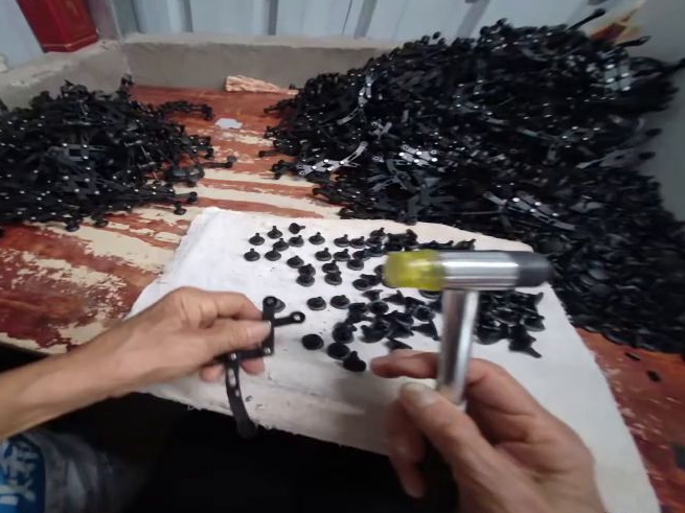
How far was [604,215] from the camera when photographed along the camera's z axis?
1.628ft

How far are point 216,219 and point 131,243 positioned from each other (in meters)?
0.104

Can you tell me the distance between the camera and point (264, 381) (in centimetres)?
24.3

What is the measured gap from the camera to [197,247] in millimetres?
315

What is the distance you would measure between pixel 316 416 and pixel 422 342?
0.364 feet

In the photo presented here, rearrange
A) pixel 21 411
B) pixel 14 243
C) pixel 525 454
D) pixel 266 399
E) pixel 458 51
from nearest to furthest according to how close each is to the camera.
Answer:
pixel 21 411 → pixel 525 454 → pixel 266 399 → pixel 14 243 → pixel 458 51

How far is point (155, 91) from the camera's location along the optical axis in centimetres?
63.8

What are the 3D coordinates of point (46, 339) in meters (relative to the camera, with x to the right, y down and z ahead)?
(-0.247, 0.100, 0.220)

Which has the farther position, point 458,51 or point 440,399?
point 458,51

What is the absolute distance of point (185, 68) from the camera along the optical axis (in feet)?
2.101

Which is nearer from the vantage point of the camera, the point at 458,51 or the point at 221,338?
the point at 221,338

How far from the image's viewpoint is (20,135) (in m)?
0.290

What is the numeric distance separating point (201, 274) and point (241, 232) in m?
0.080

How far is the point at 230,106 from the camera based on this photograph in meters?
0.638

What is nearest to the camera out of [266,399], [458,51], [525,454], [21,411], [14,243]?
[21,411]

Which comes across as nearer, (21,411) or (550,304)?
(21,411)

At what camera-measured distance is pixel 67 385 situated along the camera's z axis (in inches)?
5.05

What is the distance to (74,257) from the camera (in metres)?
0.283

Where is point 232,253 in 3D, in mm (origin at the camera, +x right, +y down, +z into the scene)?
(-109, -4, 319)

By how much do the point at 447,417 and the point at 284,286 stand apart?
0.548ft

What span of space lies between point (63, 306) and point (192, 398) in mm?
164

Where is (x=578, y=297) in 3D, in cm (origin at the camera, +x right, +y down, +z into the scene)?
(19.6, 4.5, 39.0)

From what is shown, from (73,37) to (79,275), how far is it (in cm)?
71.1
